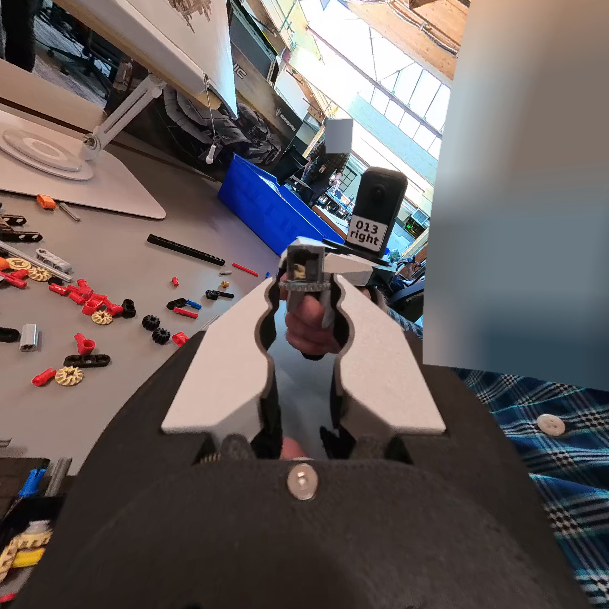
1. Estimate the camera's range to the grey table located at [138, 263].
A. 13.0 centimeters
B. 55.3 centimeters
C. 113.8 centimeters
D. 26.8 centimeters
D
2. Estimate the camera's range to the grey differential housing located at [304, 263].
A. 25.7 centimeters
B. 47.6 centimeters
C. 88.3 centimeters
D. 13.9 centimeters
D
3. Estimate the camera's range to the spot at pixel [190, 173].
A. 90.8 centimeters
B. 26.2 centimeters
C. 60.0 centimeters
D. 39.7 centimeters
C
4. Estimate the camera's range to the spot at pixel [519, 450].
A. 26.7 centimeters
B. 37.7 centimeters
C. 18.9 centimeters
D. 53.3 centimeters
C
